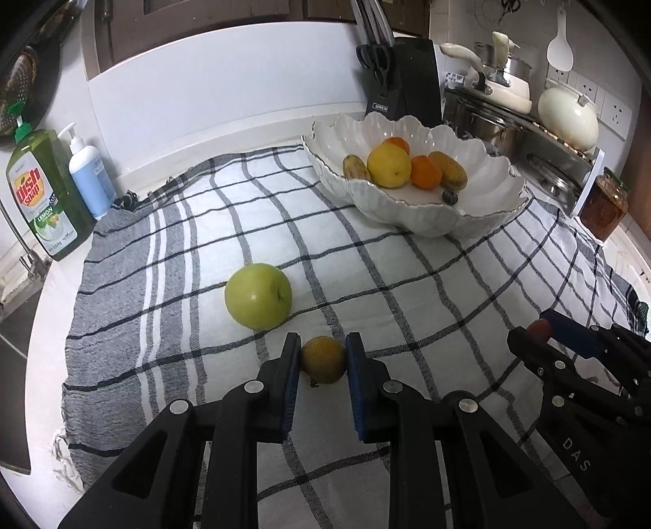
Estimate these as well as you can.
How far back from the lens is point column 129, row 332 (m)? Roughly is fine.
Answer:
The depth is 0.18m.
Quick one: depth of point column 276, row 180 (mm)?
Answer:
The depth is 328mm.
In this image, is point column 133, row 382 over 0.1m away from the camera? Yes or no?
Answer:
yes
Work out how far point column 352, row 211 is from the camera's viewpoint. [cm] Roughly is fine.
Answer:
Roughly 28cm.
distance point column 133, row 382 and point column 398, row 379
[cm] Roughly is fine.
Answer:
Roughly 21cm in a straight line.
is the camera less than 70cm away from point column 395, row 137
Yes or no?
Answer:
yes
